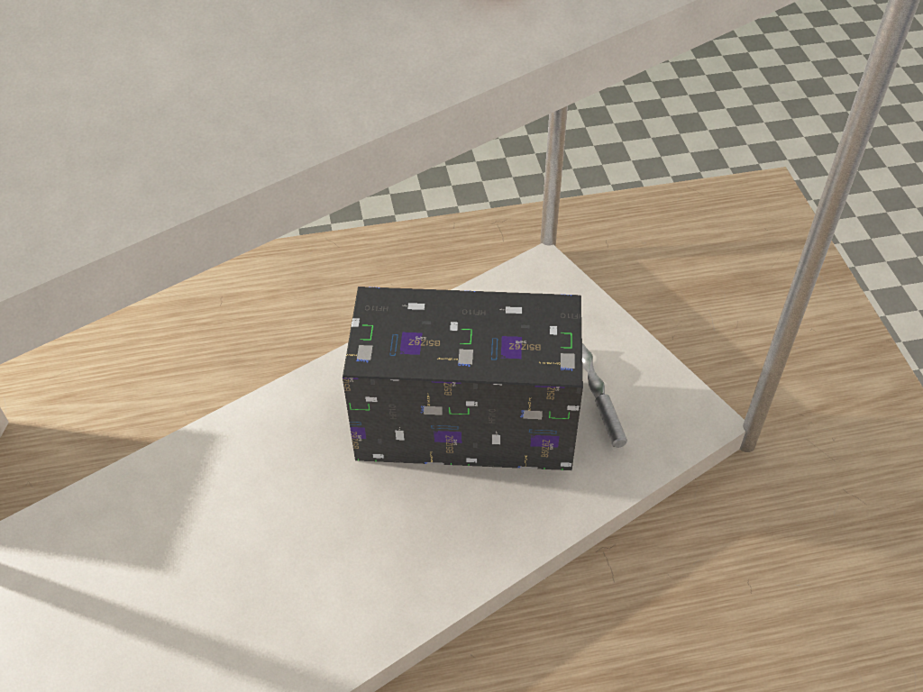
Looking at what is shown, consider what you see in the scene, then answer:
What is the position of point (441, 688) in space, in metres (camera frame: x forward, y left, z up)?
(0.508, 0.010, -0.169)

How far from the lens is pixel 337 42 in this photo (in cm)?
29.6

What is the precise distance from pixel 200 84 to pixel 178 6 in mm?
41

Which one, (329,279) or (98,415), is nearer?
(98,415)

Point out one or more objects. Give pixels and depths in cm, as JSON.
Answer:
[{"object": "box", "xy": [464, 377], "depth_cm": 51.5}]

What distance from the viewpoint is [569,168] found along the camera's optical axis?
200.3 cm

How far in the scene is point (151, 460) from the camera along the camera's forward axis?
575mm

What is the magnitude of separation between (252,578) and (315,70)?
1.042ft

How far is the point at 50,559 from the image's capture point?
1.759ft

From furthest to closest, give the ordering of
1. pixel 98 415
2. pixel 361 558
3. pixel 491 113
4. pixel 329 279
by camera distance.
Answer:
1. pixel 329 279
2. pixel 98 415
3. pixel 361 558
4. pixel 491 113

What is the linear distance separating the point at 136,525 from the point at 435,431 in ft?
0.549

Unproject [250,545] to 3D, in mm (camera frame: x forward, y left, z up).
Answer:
(540, 111, -105)

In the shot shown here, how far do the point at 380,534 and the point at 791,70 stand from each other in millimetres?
1949

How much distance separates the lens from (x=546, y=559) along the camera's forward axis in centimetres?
53.4

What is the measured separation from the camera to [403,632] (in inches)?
20.02

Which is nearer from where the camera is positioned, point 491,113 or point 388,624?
point 491,113

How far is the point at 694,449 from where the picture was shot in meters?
0.578

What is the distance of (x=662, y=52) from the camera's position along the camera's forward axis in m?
0.316
